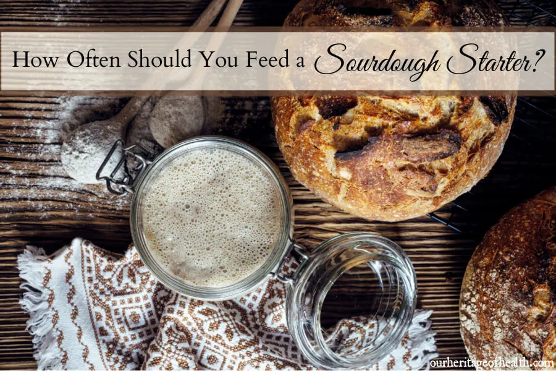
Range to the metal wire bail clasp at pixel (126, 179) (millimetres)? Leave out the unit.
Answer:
425
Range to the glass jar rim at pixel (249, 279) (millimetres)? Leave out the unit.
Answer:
401
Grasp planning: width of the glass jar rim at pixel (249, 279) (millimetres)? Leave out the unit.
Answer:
97
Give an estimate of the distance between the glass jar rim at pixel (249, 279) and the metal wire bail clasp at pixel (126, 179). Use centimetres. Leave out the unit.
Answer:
10.2
